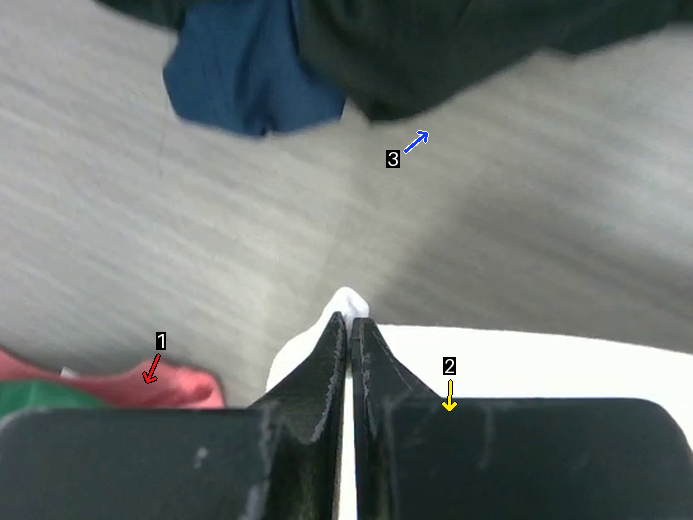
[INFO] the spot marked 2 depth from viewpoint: 0.03 m.
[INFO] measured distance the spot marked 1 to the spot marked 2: 0.31 m.
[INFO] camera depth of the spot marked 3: 0.23 m.
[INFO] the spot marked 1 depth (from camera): 0.30 m.
